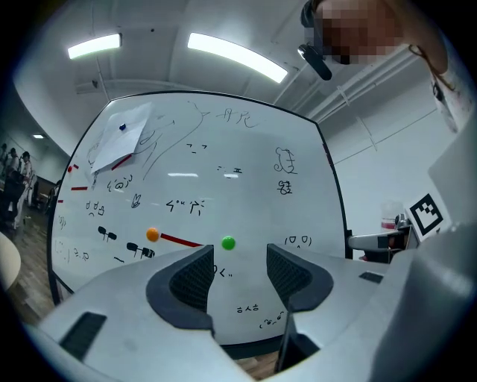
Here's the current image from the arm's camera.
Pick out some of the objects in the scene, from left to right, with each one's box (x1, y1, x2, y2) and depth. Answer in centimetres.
1. whiteboard: [50, 92, 346, 345], 30.2 cm
2. orange round magnet: [146, 228, 159, 242], 21.1 cm
3. green round magnet: [222, 236, 236, 250], 24.2 cm

